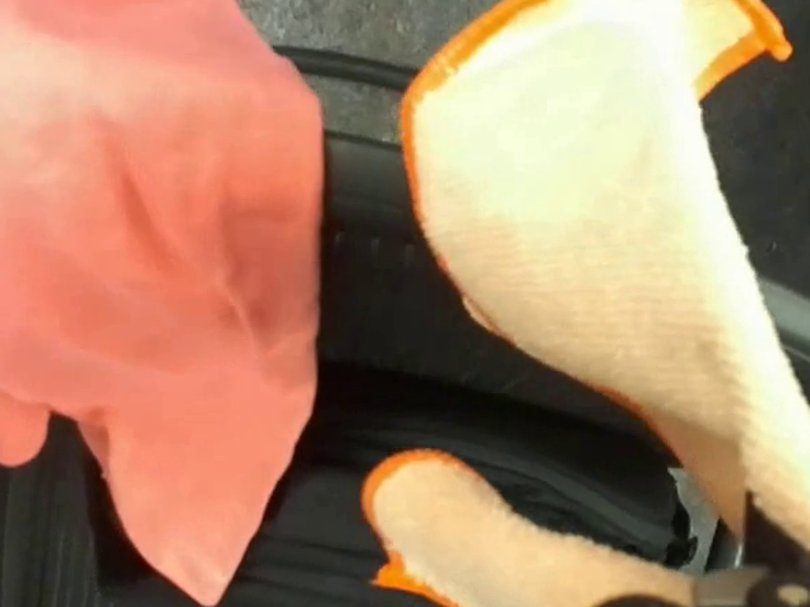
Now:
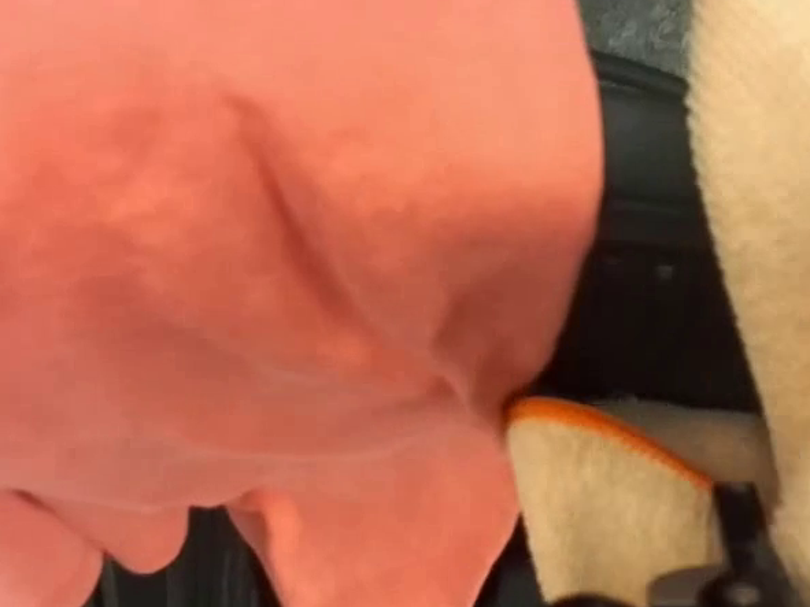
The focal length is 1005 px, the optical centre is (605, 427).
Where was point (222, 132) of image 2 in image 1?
[97, 137]
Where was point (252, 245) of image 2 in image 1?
[113, 205]
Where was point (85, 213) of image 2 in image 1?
[15, 179]
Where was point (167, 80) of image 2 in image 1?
[70, 110]
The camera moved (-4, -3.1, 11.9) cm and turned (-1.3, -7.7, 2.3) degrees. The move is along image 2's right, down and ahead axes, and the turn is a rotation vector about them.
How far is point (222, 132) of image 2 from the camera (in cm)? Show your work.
Same point in image 1: (97, 137)
Lens distortion: small
Corrected for the turn = (97, 137) rotated by (1.3, 7.7, -2.3) degrees = (243, 146)
Disparity in x = 243 - 222 = 21 px
Pixels from centre = 243 - 605 = -362 px
Depth = (focal length × move right - pixels from centre × move ahead) / disparity = (1005 × (-4) - (-362) × 11.9) / 21 = (-4020 - (-4307.8)) / 21 = 287.8 / 21 = 13.7 cm
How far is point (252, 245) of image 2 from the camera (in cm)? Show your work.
Same point in image 1: (113, 205)
Lens distortion: small
Corrected for the turn = (113, 205) rotated by (1.3, 7.7, -2.3) degrees = (261, 210)
Disparity in y = 210 - 245 = -35 px
Pixels from centre = 210 - 427 = -217 px
Depth = (focal length × move down - pixels from centre × move ahead) / disparity = (1005 × (-3.1) - (-217) × 11.9) / (-35) = (-3115.5 - (-2582.3)) / (-35) = -533.2 / (-35) = 15.2 cm
